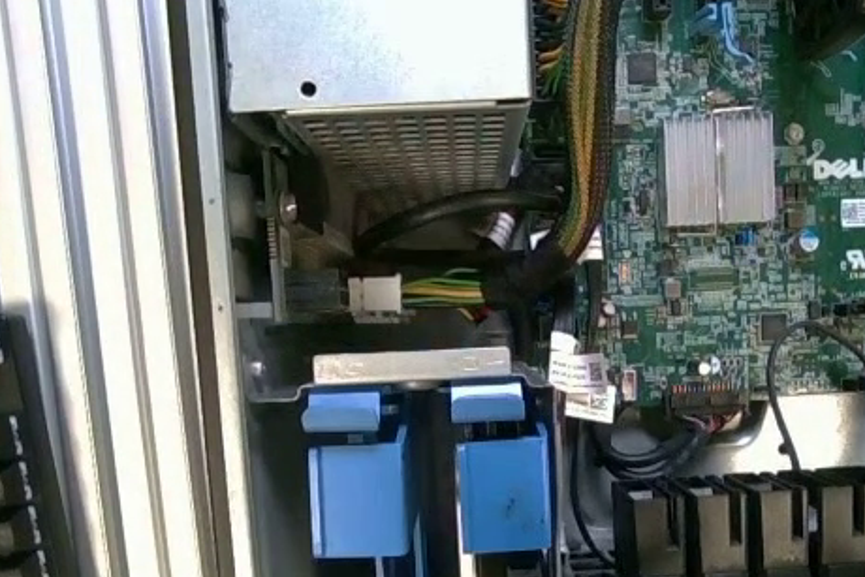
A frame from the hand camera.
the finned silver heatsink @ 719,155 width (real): 4.3 cm.
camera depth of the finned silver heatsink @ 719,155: 29.3 cm.
